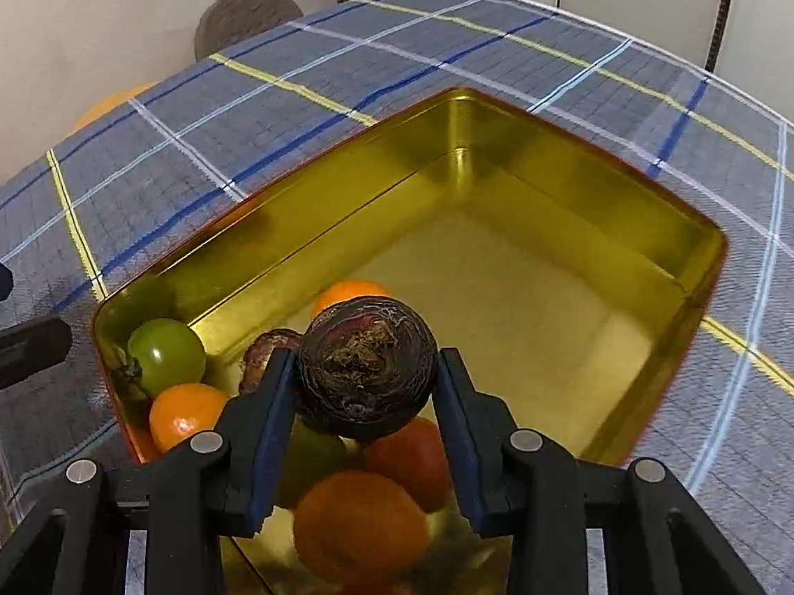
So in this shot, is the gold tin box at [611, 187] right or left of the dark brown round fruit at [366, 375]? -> right
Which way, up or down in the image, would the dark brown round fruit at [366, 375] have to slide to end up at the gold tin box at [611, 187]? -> up
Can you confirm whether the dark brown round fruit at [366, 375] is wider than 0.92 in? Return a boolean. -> true
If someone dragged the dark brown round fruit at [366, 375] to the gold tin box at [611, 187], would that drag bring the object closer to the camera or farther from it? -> farther
